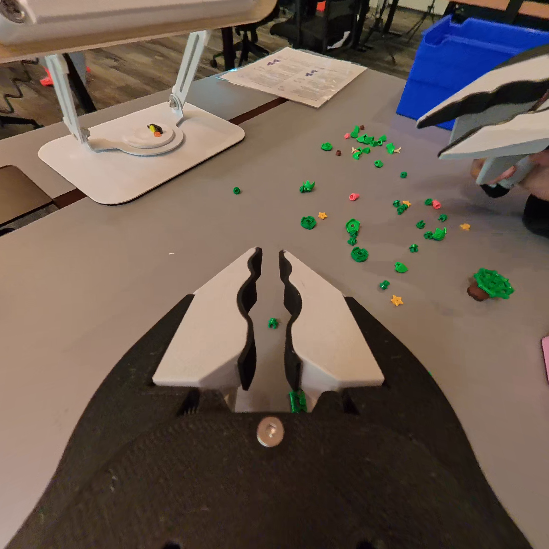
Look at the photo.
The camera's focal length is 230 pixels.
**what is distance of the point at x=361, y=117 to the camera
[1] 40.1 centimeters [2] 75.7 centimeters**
[1]

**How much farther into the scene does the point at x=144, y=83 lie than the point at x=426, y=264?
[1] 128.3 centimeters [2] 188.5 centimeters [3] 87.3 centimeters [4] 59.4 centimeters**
[2]

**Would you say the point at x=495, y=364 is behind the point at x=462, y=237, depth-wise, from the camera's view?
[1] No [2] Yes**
[1]

